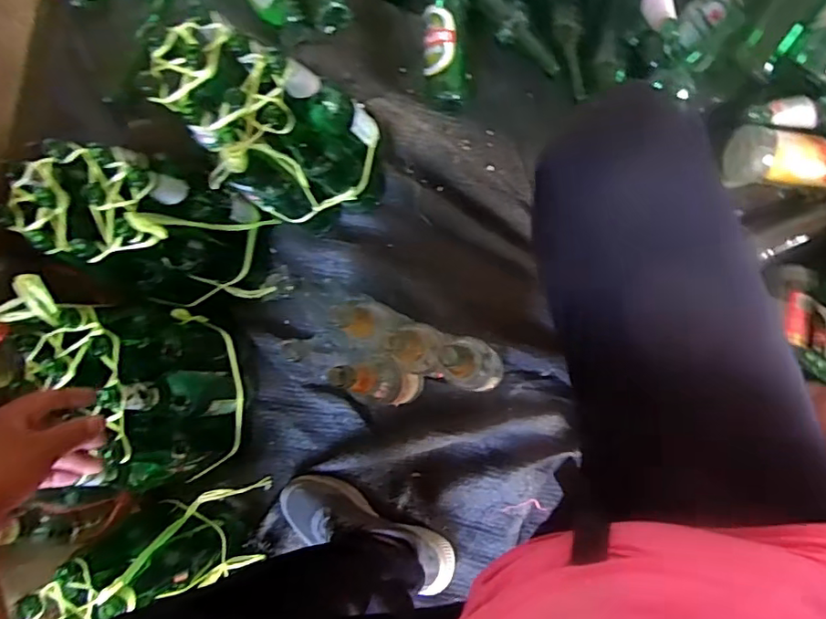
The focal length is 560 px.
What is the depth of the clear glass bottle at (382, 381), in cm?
75.9
